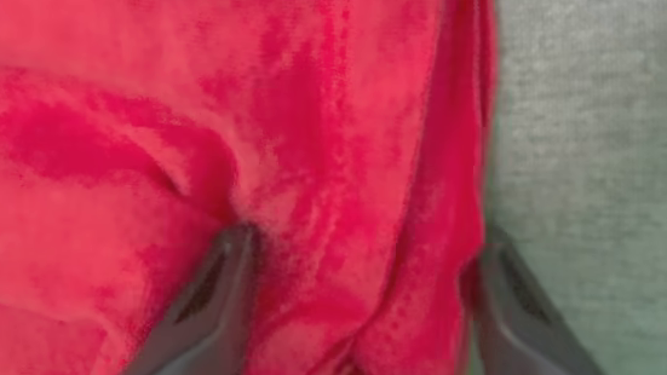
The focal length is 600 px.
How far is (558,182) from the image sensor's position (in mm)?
85

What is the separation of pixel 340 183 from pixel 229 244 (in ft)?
0.068

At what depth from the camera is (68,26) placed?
104 mm

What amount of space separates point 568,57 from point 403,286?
42mm

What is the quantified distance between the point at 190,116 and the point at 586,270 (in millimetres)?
69

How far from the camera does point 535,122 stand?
0.279ft

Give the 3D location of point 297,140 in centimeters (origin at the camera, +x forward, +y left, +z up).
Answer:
(9.5, 0.6, 0.8)

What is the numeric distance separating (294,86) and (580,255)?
0.051 m

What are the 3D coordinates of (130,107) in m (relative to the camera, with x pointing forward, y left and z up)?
(0.107, 0.036, 0.014)

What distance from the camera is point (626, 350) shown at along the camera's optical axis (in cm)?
8.4

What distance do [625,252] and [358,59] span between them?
48 millimetres

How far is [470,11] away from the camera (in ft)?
0.277

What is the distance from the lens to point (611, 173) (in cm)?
8.2

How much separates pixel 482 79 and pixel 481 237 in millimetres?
24

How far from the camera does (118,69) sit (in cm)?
10.3

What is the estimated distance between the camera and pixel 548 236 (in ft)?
0.286

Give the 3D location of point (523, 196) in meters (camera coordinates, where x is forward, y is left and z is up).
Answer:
(0.088, -0.029, -0.001)

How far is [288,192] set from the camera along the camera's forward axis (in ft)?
0.318
